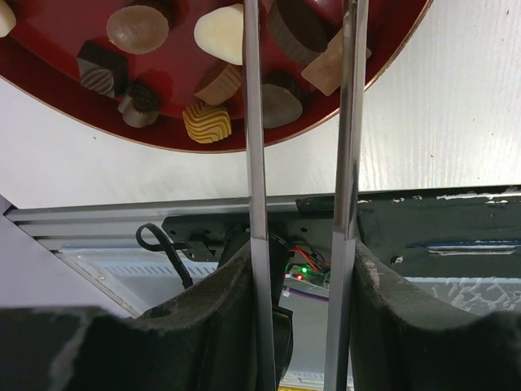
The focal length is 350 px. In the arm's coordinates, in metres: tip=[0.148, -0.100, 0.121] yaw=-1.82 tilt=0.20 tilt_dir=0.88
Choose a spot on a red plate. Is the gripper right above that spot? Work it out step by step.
Red plate: pixel (31, 56)
Where the gripper would land: (330, 123)
Error right in the picture ≈ -0.204 m
Error up in the picture ≈ 0.018 m
Picture right, in the arm's axes = (cos(yaw), sin(yaw)) = (cos(-1.82), sin(-1.82)) = (-0.247, -0.969)
Picture up, in the arm's axes = (-sin(yaw), cos(yaw)) = (0.969, -0.247)
Move = error right × picture right + error up × picture up = -0.204 × (-0.247, -0.969) + 0.018 × (0.969, -0.247) = (0.068, 0.193) m
New position = tip + move = (0.148, -0.100) + (0.068, 0.193) = (0.216, 0.093) m
Distance to move = √(0.068² + 0.193²) = 0.205 m
Lined up (within 0.02 m)? 0.205 ≥ 0.02, so no
